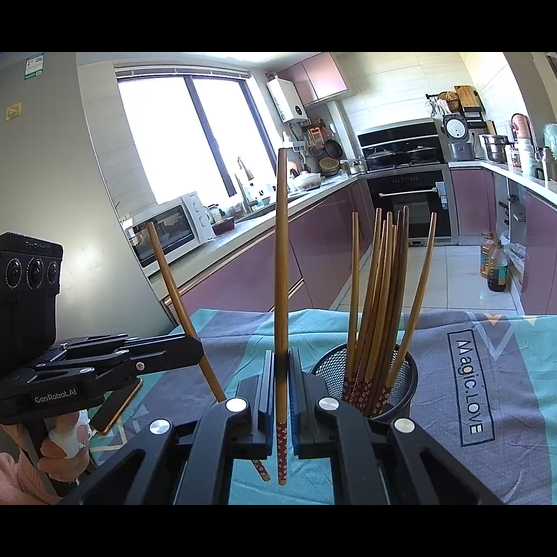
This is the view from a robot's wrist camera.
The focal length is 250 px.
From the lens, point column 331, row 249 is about 166 cm away.
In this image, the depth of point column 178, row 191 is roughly 147 cm.
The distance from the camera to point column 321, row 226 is 156 cm.
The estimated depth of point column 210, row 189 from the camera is 170 cm.
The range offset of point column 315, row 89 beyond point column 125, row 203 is 101 cm.
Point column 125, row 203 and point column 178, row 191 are 47 cm apart.
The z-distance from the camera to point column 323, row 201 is 161 cm.
